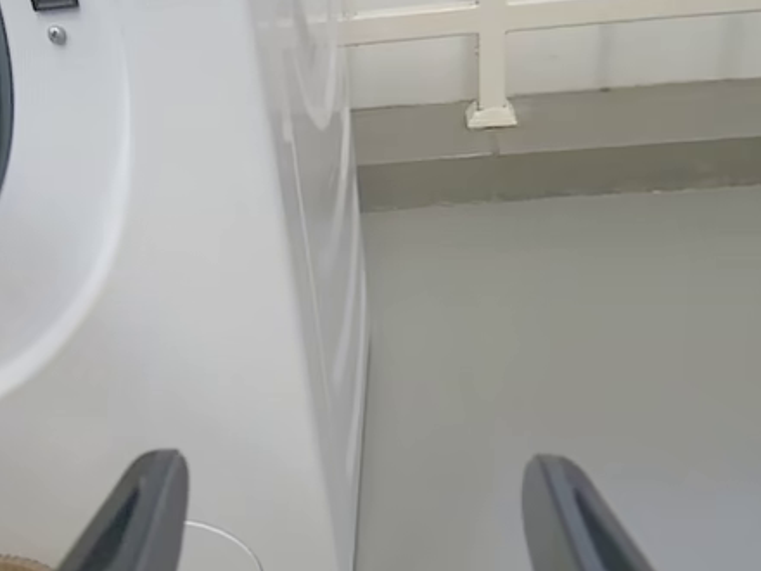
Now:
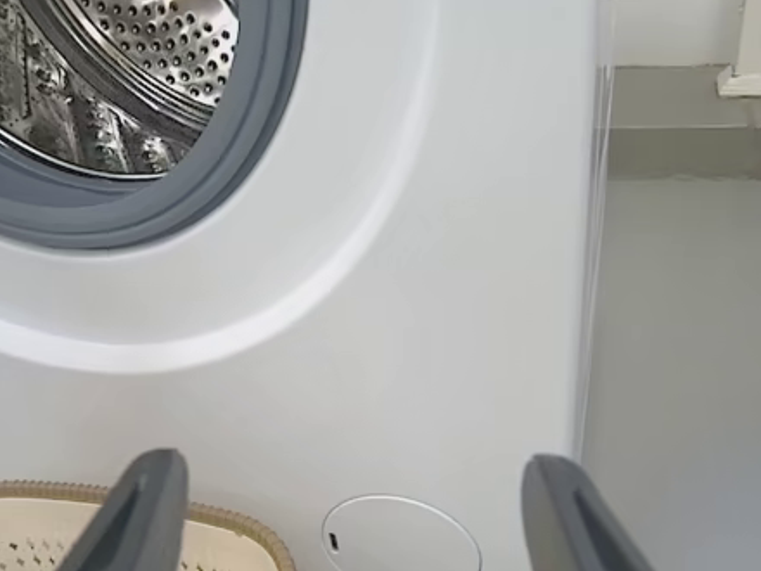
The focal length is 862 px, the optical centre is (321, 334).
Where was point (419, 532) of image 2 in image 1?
[195, 551]
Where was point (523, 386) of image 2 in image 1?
[260, 401]
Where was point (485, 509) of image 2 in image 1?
[266, 522]
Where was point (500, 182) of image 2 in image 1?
[205, 219]
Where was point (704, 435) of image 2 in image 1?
[467, 431]
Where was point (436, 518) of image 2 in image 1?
[208, 535]
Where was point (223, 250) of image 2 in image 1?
out of view
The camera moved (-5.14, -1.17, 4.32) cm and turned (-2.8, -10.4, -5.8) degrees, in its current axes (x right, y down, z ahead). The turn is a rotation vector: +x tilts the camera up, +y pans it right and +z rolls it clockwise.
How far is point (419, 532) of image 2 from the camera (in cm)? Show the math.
Same point in image 1: (195, 551)
Lens distortion: small
Without the rotation = (195, 551) rotated by (2.8, 10.4, 5.8) degrees = (334, 499)
Disparity in x = 334 − 419 = -85 px
Pixels from centre = 334 − 321 = 13 px
Depth = (focal length × move right − pixels from centre × move ahead) ÷ disparity = (862 × (-5.14) − 13 × 4.32) ÷ (-85) = (-4430.68 − 56.16) ÷ (-85) = -4486.84 ÷ (-85) = 52.8 cm
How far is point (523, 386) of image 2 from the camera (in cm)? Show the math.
Same point in image 1: (260, 401)
Lens distortion: small
Without the rotation = (260, 401) rotated by (2.8, 10.4, 5.8) degrees = (412, 360)
Disparity in x = 412 − 523 = -111 px
Pixels from centre = 412 − 321 = 91 px
Depth = (focal length × move right − pixels from centre × move ahead) ÷ disparity = (862 × (-5.14) − 91 × 4.32) ÷ (-111) = (-4430.68 − 393.12) ÷ (-111) = -4823.8 ÷ (-111) = 43.5 cm
